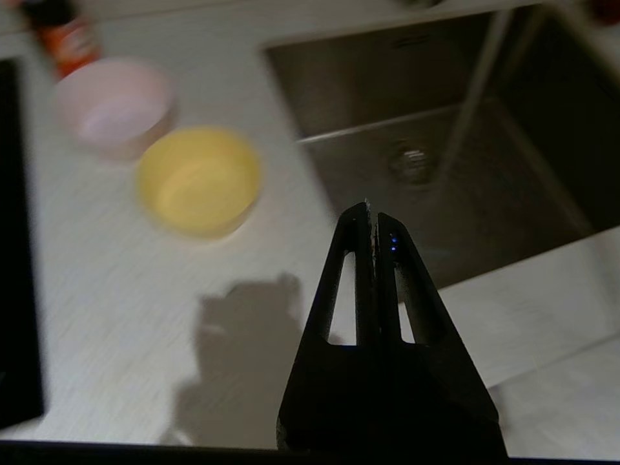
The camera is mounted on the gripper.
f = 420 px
Which is nearest the camera out of the spot at x=188, y=95 and the spot at x=175, y=400?

The spot at x=175, y=400

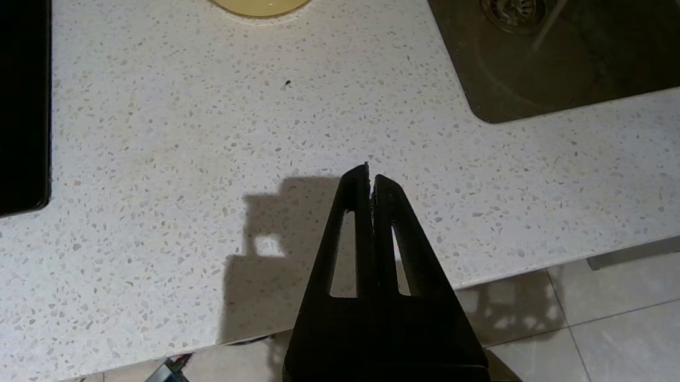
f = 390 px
Which is nearest the camera out of the spot at x=666, y=86 and the spot at x=213, y=241?

The spot at x=213, y=241

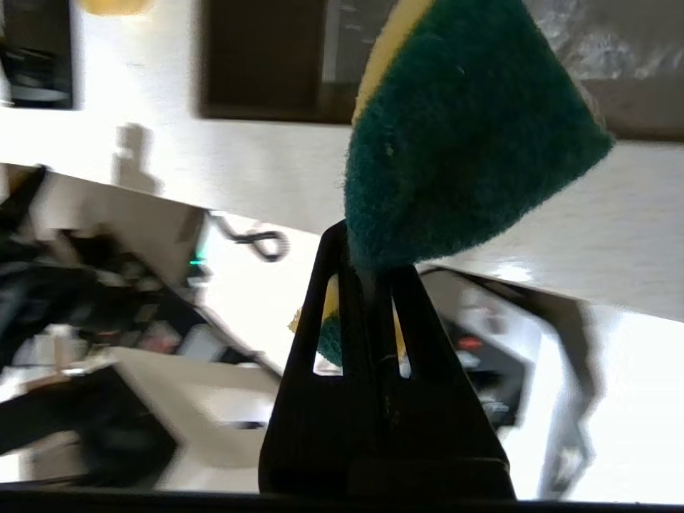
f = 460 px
Which is nearest the camera out of the spot at x=20, y=122 and the spot at x=94, y=137?

The spot at x=94, y=137

